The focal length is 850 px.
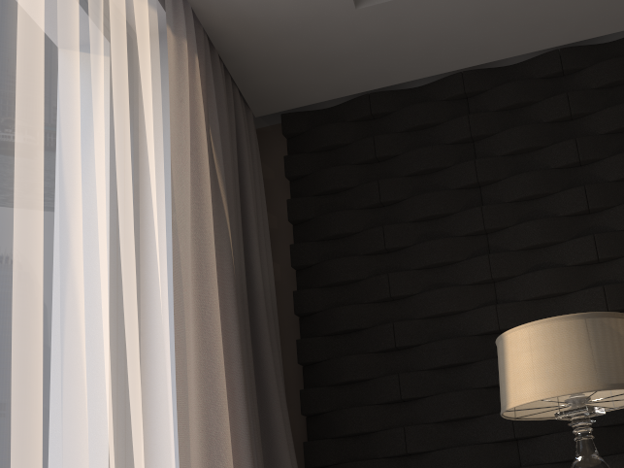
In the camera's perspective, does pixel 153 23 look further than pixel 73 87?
Yes

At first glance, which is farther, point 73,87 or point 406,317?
point 406,317

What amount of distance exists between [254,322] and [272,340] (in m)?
0.19

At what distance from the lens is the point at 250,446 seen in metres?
2.58

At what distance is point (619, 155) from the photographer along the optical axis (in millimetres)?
3117

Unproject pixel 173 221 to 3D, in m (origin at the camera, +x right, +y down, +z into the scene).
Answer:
(-0.40, -0.03, 2.57)

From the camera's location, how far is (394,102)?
3.56 m

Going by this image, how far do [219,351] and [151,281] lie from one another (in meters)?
0.37

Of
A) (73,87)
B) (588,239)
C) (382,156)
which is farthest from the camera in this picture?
(382,156)

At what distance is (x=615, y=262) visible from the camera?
302cm

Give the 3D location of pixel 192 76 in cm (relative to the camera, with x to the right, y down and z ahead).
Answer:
(-39, -52, 293)

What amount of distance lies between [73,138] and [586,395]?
5.64 ft

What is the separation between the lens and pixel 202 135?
2.87 meters

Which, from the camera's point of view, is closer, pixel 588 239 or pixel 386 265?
pixel 588 239

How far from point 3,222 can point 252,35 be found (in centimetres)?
172

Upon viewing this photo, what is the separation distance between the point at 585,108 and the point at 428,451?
4.74 feet

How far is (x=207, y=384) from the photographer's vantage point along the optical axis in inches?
101

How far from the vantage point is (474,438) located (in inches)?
119

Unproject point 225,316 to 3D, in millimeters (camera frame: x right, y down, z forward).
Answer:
(-267, 258, 2723)

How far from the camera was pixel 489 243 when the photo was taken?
3.24 m

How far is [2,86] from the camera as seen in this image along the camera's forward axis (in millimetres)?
1760

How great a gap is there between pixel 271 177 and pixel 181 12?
0.99 metres

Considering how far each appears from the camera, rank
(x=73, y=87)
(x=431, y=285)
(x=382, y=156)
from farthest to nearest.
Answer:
(x=382, y=156) > (x=431, y=285) > (x=73, y=87)
